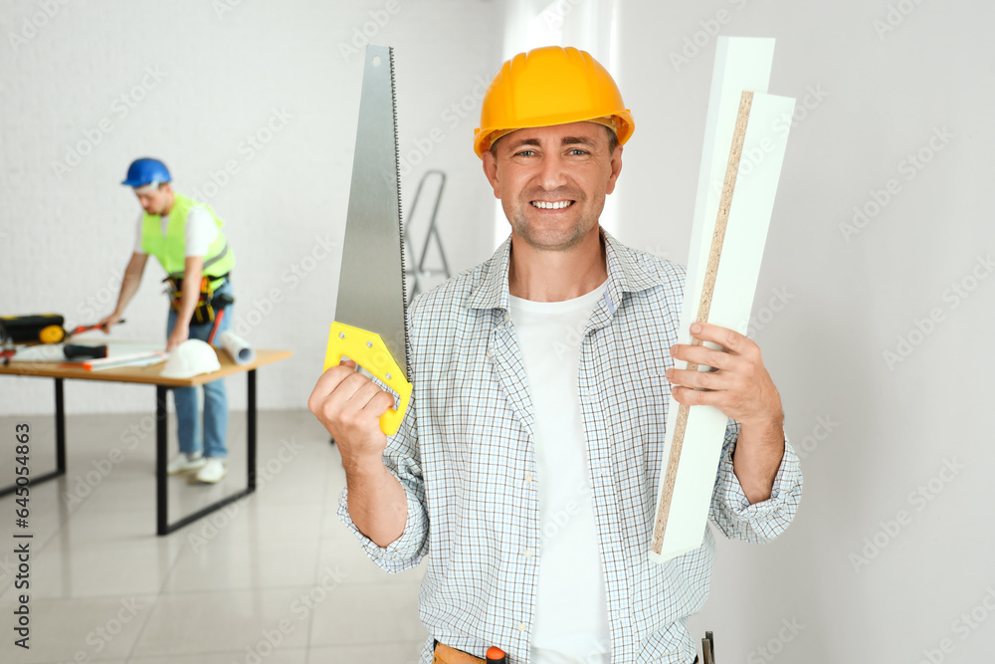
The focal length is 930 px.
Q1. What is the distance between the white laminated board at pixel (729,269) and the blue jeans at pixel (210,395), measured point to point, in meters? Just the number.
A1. 3.69

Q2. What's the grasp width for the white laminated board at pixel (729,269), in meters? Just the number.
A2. 0.09

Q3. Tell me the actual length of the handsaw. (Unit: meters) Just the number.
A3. 0.59

